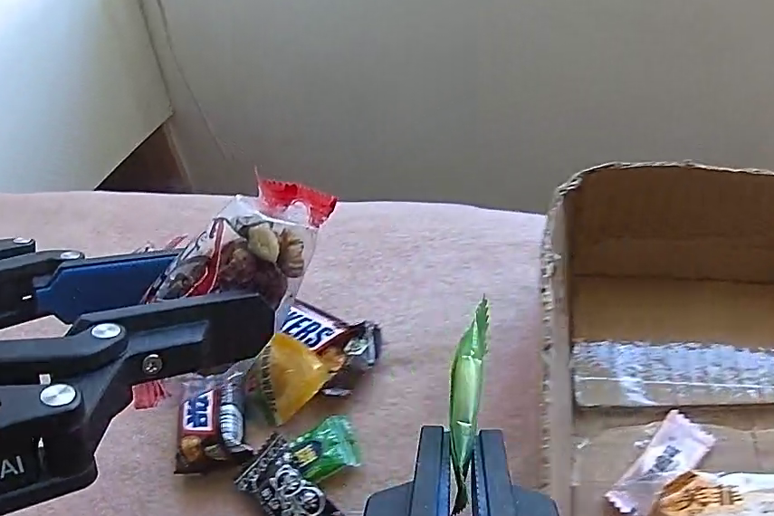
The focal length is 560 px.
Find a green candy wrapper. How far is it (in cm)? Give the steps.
Pixel: (325, 449)
Endpoints: (292, 461), (356, 436)
Size in the image = √((356 − 292)² + (461 − 436)²) = 69 px
Real size ≈ 2.7 cm
Distance = focal length × real size ÷ size in the image = 560 × 2.7 ÷ 69 = 21.9 cm
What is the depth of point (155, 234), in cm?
32.9
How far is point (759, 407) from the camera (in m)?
0.204
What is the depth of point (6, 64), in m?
0.453
